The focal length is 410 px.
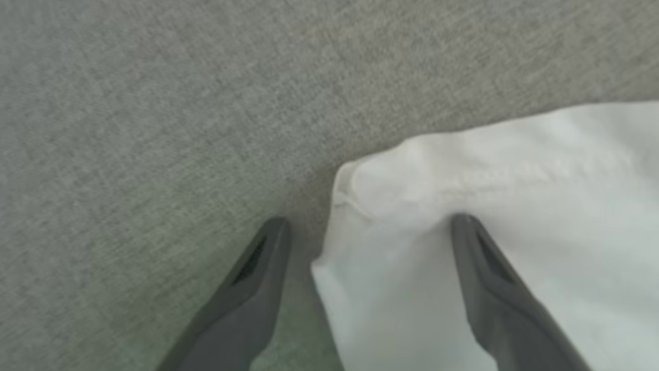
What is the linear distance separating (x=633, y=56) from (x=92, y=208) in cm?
13.6

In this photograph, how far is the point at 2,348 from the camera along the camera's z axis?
4.36 inches

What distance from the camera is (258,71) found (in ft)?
0.326

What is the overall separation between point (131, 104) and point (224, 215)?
0.035 meters

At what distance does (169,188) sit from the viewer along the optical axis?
103mm

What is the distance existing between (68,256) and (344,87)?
82 millimetres

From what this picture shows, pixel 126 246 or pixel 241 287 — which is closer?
pixel 241 287

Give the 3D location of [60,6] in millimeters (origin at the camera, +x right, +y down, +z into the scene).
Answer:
(-65, -43, 102)

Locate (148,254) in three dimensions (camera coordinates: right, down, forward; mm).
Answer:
(-46, 17, 105)

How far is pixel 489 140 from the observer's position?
0.094 metres

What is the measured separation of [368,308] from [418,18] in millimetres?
71

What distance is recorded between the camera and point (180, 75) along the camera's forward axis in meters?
0.101

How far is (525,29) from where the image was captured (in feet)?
0.302

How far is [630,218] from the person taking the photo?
0.092 m

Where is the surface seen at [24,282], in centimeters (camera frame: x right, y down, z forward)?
(-8.0, 2.5, 10.9)

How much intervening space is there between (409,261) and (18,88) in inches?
4.17

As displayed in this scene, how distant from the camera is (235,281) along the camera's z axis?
0.277 feet

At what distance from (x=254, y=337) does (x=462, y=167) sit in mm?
59

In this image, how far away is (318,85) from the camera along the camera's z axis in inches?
3.86

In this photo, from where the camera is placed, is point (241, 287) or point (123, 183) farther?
point (123, 183)
